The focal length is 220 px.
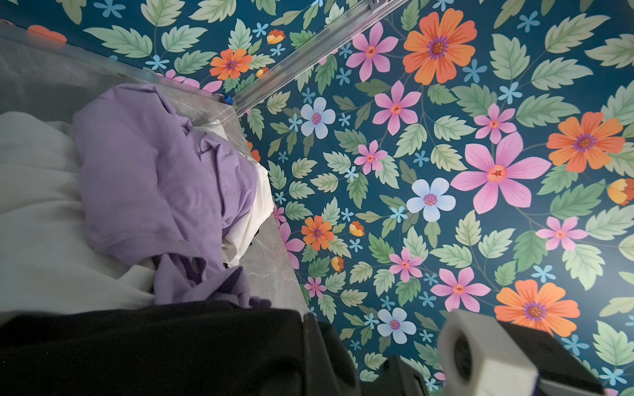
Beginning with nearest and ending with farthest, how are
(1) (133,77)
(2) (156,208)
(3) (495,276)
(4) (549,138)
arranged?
(2) (156,208)
(1) (133,77)
(4) (549,138)
(3) (495,276)

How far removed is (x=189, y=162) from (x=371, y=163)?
369 millimetres

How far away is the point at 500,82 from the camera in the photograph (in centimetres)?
39.0

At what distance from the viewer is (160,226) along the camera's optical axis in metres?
0.212

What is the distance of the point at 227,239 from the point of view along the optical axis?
1.096ft

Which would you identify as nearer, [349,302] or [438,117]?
[438,117]

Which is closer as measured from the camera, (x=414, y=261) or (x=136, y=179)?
(x=136, y=179)

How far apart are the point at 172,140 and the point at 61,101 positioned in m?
0.119

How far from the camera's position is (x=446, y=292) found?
482 millimetres

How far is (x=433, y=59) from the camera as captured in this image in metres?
0.422

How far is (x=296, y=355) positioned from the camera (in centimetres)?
7.0

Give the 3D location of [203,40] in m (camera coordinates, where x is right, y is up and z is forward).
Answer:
(-0.168, 0.251, 0.369)

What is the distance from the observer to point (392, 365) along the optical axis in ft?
0.535

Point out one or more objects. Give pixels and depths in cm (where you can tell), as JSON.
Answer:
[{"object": "white garment", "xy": [37, 223]}, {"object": "lavender garment", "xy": [154, 172], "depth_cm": 24.9}]

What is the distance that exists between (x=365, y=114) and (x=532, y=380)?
0.469m

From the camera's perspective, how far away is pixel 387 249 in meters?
0.517

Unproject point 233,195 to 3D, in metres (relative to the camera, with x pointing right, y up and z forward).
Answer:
(-0.110, 0.007, 0.343)

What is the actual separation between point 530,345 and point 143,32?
1.599 feet
